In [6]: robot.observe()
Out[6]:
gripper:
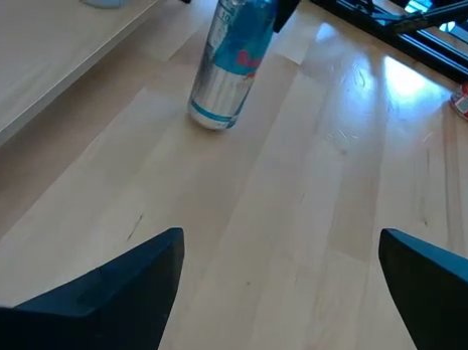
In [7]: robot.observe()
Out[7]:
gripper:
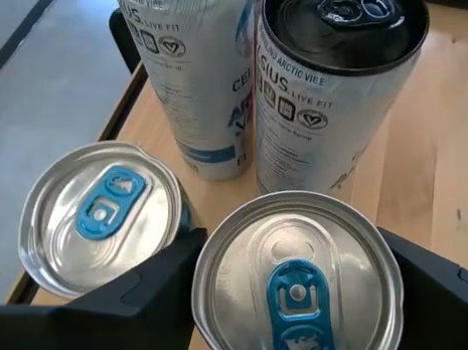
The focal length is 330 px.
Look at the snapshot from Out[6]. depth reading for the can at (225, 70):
274 mm.
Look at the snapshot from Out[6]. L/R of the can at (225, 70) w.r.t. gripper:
Left.
